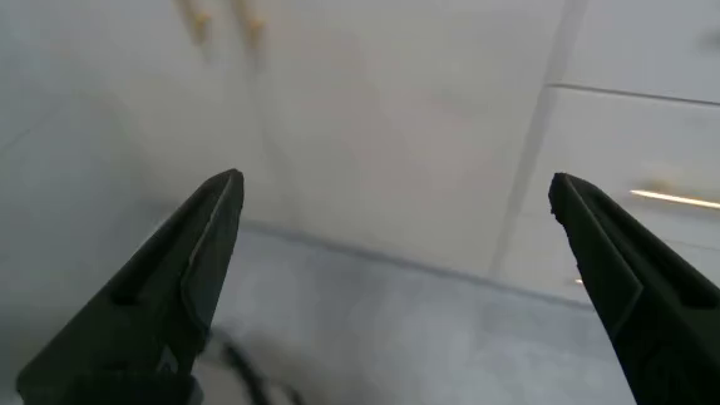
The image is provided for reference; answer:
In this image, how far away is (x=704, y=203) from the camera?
1.831ft

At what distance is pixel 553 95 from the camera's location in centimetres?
49.8

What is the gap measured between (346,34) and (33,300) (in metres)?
0.835

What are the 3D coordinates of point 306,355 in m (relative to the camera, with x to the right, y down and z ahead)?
(-0.105, 0.307, 0.835)

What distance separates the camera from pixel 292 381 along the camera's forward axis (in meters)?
0.810

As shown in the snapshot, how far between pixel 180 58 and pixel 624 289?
2.214 ft

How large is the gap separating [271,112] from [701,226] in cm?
69.0

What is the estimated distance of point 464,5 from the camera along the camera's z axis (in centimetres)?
44.2

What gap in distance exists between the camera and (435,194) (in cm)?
72.9

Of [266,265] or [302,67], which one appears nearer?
[302,67]

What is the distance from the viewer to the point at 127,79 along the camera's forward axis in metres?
0.706

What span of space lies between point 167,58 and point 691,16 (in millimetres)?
669

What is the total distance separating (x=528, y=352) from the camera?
789mm

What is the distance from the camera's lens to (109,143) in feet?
2.986

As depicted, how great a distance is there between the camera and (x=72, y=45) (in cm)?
67.7

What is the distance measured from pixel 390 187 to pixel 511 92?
0.966ft

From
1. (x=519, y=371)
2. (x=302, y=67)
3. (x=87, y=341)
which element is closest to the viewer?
(x=87, y=341)

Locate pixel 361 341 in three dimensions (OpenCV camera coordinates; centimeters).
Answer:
(0.5, 28.2, 83.9)

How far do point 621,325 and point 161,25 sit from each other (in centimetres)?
65.9

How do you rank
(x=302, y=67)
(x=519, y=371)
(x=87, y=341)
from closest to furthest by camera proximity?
(x=87, y=341) < (x=302, y=67) < (x=519, y=371)

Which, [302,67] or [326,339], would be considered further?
[326,339]

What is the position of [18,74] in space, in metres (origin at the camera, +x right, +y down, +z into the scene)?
(-0.596, -0.224, 0.724)

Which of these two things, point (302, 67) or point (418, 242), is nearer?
point (302, 67)
